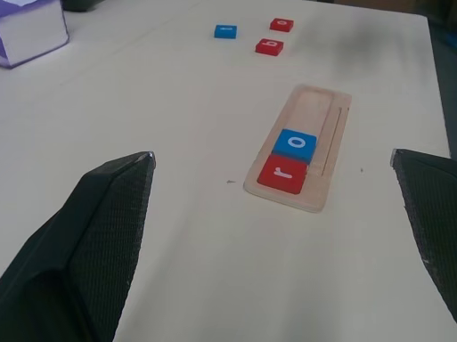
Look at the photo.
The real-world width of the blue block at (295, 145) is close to 3.4 centimetres.
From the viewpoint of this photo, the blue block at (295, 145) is 31.8 centimetres away.
